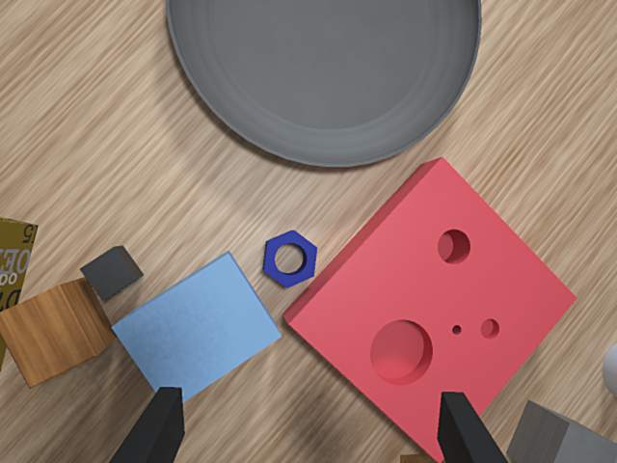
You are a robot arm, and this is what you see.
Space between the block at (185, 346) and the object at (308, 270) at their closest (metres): 0.01
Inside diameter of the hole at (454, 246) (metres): 0.02
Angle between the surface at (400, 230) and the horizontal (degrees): 0
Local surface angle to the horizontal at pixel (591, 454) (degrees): 0
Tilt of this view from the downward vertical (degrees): 10
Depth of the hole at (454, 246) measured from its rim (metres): 0.02
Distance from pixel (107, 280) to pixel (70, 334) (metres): 0.04
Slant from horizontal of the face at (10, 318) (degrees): 0
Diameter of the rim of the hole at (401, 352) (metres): 0.04
